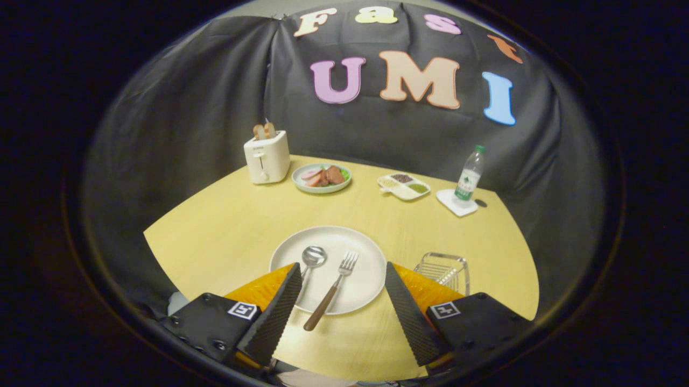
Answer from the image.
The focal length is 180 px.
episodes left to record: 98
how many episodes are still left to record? 98 episodes
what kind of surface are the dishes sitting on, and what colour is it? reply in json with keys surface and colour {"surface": "table", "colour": "light yellow"}
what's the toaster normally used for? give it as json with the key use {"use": "toasting bread"}
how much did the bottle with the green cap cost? can't tell from the photo
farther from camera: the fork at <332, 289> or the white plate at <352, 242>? The white plate is deeper.
